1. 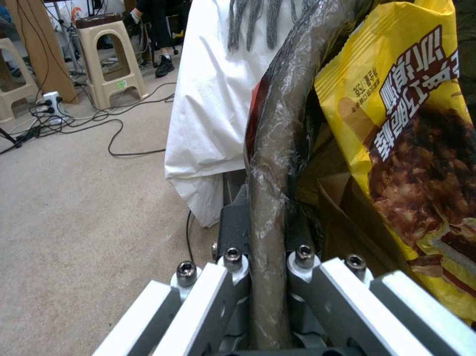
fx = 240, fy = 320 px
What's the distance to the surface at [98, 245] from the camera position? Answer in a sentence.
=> Looking through the camera, the surface at [98, 245] is about 26.0 in away.
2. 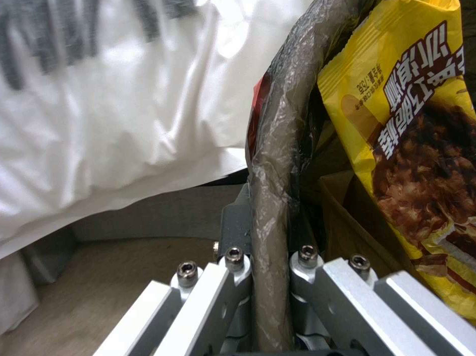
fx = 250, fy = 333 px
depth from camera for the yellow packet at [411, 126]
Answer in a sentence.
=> The estimated depth of the yellow packet at [411, 126] from the camera is 4.8 in.
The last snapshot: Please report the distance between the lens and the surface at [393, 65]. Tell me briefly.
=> The surface at [393, 65] sits 4.7 in from the camera.
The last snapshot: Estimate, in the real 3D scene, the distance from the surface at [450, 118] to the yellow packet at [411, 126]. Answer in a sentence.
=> The segment joining the surface at [450, 118] and the yellow packet at [411, 126] has a length of 0.6 in.
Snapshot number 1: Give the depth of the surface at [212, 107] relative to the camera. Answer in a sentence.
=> The camera sees the surface at [212, 107] at a depth of 15.9 in.
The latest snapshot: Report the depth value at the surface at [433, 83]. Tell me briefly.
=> The camera depth at the surface at [433, 83] is 4.4 in.
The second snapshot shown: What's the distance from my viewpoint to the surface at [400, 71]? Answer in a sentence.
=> In camera coordinates, the surface at [400, 71] has a depth of 4.6 in.
